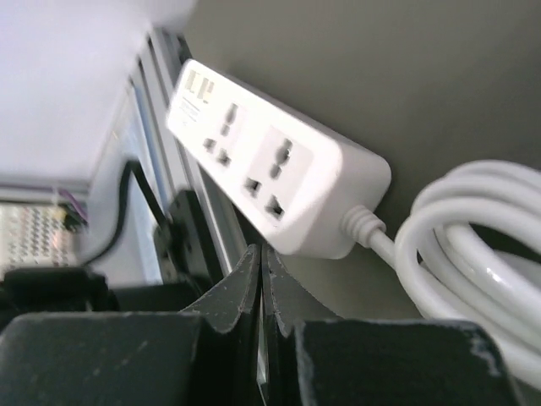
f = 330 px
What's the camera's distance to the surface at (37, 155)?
about 45.3 cm
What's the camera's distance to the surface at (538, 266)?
about 9.8 cm
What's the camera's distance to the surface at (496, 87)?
about 10.8 cm
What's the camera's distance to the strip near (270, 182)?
about 14.2 cm
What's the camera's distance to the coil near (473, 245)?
about 9.3 cm
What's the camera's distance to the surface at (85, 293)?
about 16.3 cm
